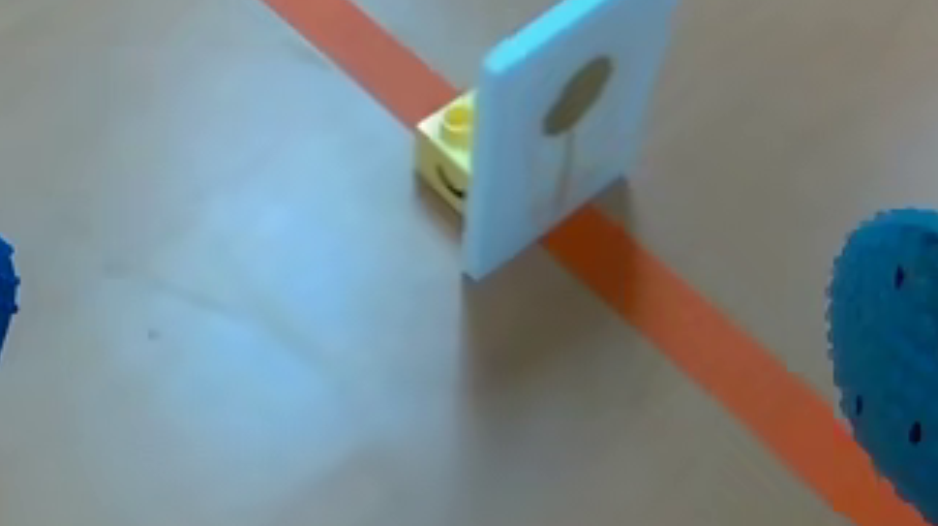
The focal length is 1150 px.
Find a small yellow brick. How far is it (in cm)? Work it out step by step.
Pixel: (442, 140)
Edge pixels: (445, 106), (445, 201)
Size in the image = 201 − 106 = 95 px
True size ≈ 2.4 cm
Depth = focal length × true size / size in the image = 1150 × 2.4 / 95 = 29.1 cm
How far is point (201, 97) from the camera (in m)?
0.311
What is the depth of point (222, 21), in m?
0.325
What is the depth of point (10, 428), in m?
0.264
